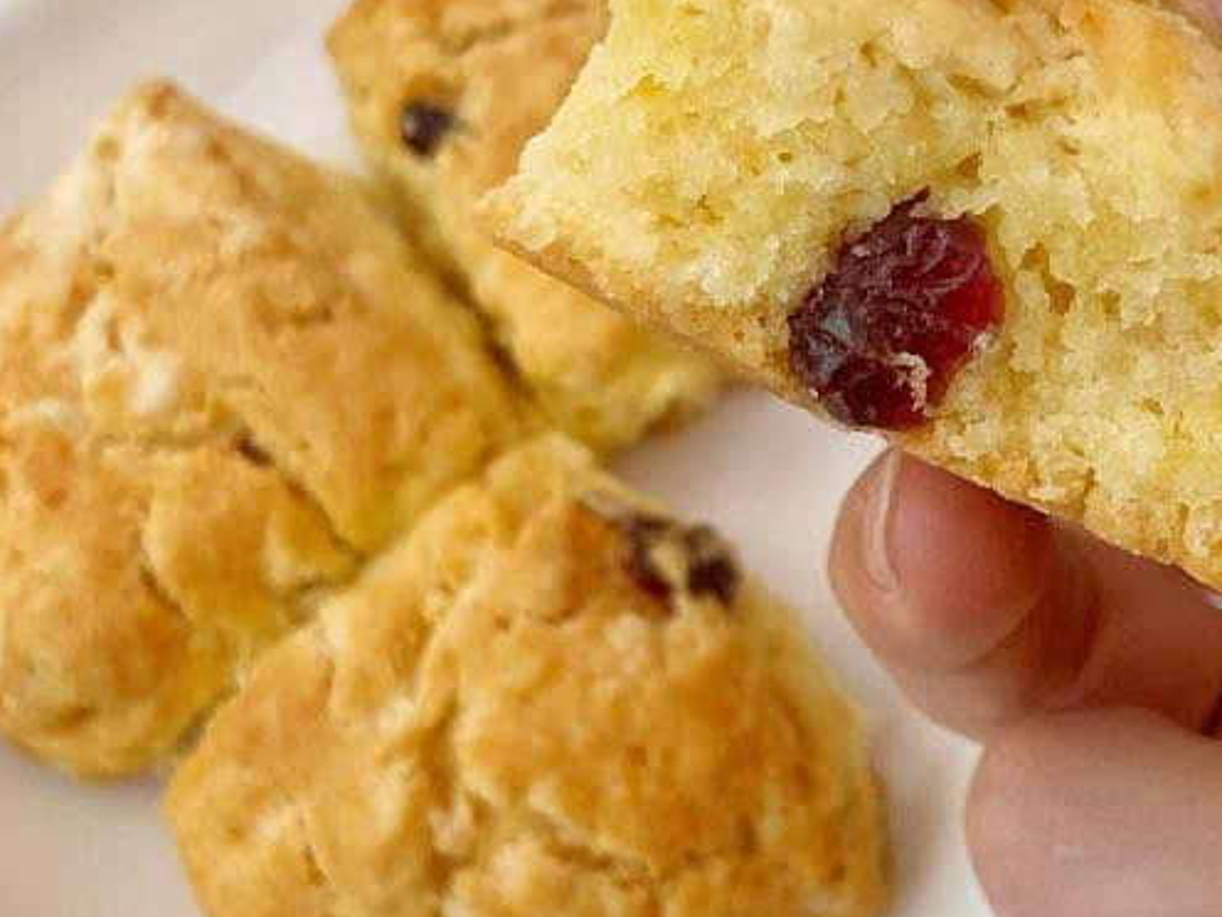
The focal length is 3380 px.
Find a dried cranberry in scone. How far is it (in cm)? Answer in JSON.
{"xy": [898, 316], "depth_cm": 21.0}
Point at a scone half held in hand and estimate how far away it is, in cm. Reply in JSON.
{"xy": [1063, 264], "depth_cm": 21.2}
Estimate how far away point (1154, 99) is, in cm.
20.6
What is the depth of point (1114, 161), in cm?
20.6
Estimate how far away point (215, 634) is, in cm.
30.1
